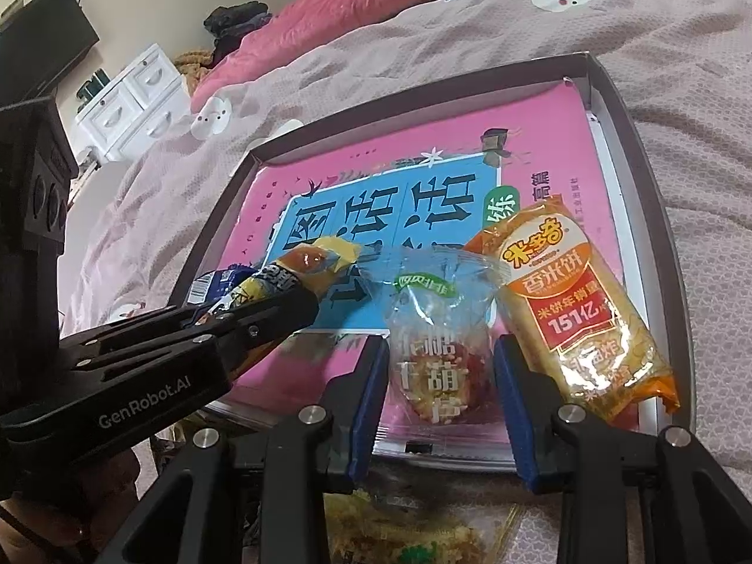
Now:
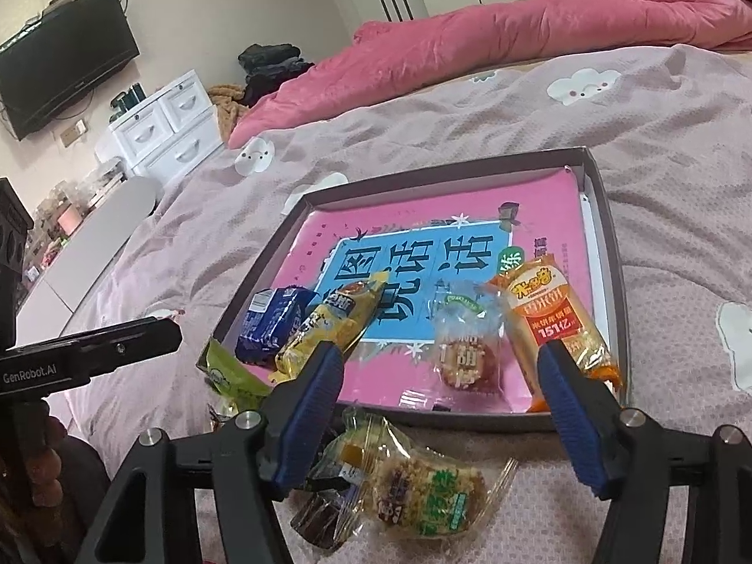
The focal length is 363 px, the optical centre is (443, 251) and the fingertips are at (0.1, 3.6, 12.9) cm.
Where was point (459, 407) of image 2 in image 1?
[443, 444]
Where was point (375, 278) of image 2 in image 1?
[324, 245]
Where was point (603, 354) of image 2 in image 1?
[652, 361]
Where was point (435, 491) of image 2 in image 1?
out of view
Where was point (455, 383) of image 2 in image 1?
[432, 416]
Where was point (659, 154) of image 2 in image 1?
[683, 62]
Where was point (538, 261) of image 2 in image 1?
[541, 208]
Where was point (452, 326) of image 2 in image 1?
[411, 325]
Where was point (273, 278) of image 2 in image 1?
[220, 254]
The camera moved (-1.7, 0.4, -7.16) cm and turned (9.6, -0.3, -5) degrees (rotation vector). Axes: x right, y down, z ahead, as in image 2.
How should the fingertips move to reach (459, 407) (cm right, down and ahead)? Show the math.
In image 1: (443, 444)
Lens distortion: large, but it has little effect on this depth
Without the rotation = (443, 444) rotated by (-9.6, 0.3, 5) degrees = (423, 530)
Shift in y = 530 - 407 = 123 px
Pixels from centre = 530 - 251 = 279 px
Depth = (focal length × move down - pixels from centre × move ahead) / shift = (363 × 0.4 - 279 × (-7.16)) / 123 = (145.2 - (-1997.64)) / 123 = 2142.84 / 123 = 17.4 cm
Right of the camera ≈ 0.8 cm
Down from the camera ≈ 8.0 cm
Offset = (right, down, depth) - fingertips = (0.8, 8.0, 17.4) - (0.1, 3.6, 12.9) = (0.7, 4.4, 4.5) cm
Between the fingers? no
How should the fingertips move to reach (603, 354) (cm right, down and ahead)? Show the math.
In image 1: (652, 361)
Lens distortion: large, but it has little effect on this depth
Without the rotation = (652, 361) rotated by (-9.6, 0.3, 5) degrees = (656, 452)
Shift in y = 452 - 354 = 98 px
Pixels from centre = 452 - 251 = 201 px
Depth = (focal length × move down - pixels from centre × move ahead) / shift = (363 × 0.4 - 201 × (-7.16)) / 98 = (145.2 - (-1439.16)) / 98 = 1584.36 / 98 = 16.2 cm
Right of the camera ≈ 7.9 cm
Down from the camera ≈ 5.1 cm
Offset = (right, down, depth) - fingertips = (7.9, 5.1, 16.2) - (0.1, 3.6, 12.9) = (7.8, 1.5, 3.3) cm
Between the fingers? no
